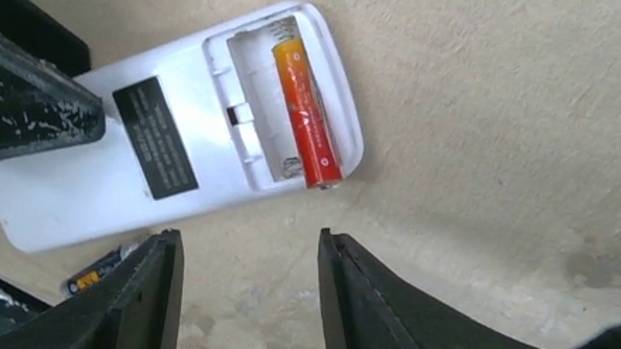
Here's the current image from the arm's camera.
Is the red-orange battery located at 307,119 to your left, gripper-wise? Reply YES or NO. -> NO.
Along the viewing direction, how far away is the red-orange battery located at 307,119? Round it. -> The red-orange battery located at 307,119 sits about 7 in away.
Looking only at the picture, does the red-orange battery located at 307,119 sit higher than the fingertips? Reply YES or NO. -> YES.
